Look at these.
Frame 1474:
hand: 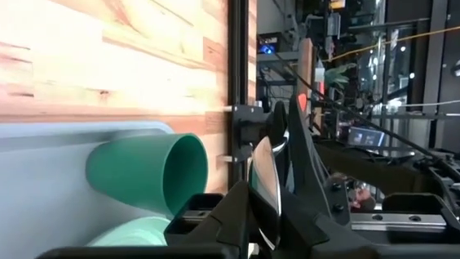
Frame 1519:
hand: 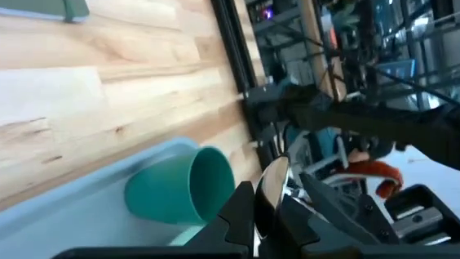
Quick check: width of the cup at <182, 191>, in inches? 2.8
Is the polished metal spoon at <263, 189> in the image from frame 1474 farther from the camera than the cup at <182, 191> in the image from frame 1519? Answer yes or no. No.
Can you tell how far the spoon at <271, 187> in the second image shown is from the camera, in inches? 3.5
